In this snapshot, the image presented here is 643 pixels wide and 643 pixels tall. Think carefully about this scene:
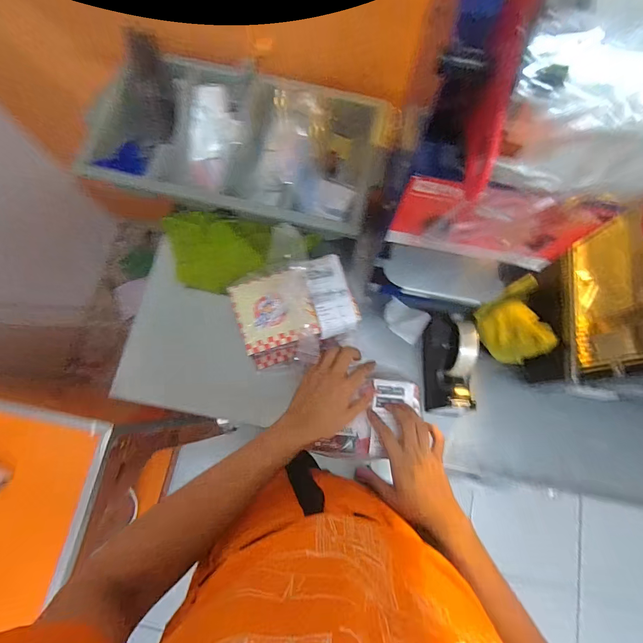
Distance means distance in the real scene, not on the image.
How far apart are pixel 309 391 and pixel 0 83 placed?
155.3cm

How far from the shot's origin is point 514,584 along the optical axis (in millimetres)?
1532

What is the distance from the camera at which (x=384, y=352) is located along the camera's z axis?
67.9 centimetres

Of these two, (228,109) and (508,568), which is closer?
(228,109)

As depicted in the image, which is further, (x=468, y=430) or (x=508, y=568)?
(x=508, y=568)

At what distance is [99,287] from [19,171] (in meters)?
0.545

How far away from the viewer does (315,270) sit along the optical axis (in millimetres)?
547

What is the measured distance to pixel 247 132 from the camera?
0.694 m

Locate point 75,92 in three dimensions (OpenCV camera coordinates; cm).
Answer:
(-98.5, -91.5, 141.9)

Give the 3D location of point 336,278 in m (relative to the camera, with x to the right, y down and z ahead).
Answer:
(0.024, -0.066, 0.545)

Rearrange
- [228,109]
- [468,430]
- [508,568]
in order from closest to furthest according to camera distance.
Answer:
[468,430] → [228,109] → [508,568]

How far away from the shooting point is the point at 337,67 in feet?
2.277

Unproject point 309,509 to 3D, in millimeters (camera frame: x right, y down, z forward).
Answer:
(-13, 206, 388)

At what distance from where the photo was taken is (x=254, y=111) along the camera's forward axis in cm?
69.0

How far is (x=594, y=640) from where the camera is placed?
4.442 ft

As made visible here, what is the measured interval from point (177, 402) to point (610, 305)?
0.763m

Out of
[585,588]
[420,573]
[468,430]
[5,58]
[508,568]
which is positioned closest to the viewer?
[420,573]

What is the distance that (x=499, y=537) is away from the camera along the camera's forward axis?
158.6 centimetres

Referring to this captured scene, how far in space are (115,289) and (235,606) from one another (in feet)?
5.909

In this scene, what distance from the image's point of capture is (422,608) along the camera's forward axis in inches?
10.42

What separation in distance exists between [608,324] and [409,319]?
0.283 m

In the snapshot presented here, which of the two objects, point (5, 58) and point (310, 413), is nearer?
point (310, 413)

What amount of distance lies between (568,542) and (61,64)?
2.741m
